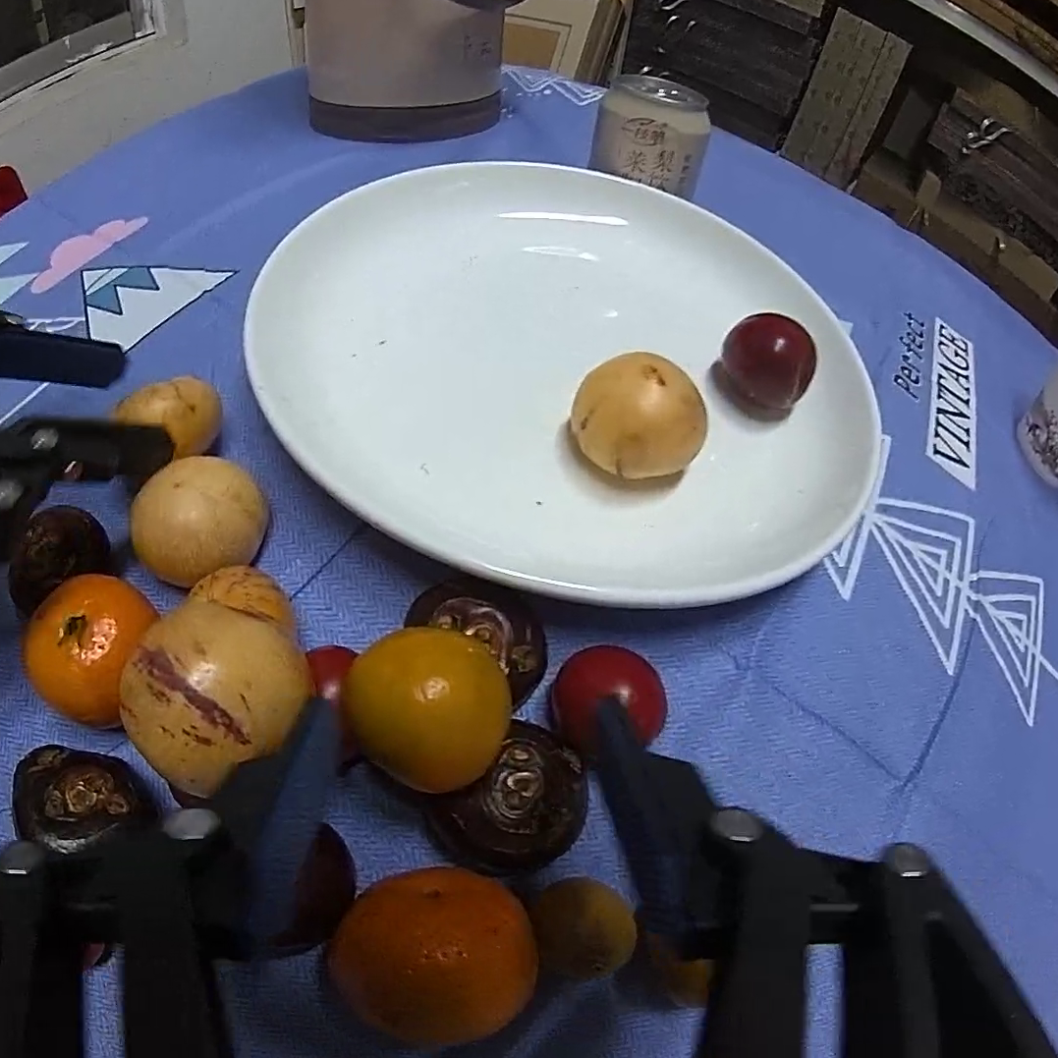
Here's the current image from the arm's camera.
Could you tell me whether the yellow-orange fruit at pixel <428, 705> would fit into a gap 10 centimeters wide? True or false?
true
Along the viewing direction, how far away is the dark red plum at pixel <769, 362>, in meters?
0.200 meters
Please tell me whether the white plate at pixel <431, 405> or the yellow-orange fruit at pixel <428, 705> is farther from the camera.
the white plate
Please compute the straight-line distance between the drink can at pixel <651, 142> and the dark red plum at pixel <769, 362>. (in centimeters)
15.5 centimeters
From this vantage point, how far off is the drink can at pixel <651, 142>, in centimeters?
25.2 centimeters
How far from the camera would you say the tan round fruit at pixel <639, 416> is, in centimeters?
17.9 centimeters
